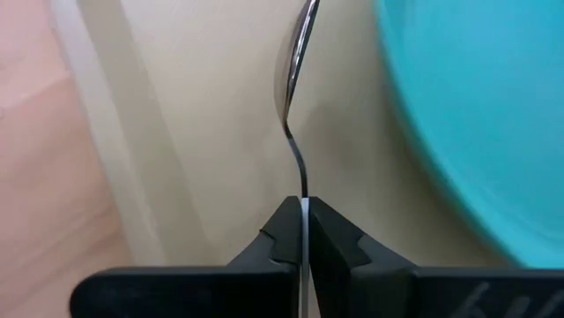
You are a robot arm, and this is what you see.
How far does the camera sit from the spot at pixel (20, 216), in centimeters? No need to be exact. 12cm or so.
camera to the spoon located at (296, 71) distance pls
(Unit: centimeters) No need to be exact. Its depth is about 14cm.
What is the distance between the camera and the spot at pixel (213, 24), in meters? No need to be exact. The spot at pixel (213, 24) sits about 0.14m away.
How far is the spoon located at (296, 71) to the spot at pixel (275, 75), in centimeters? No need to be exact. Roughly 1cm.
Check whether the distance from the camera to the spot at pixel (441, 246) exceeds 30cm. no
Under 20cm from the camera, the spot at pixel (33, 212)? yes
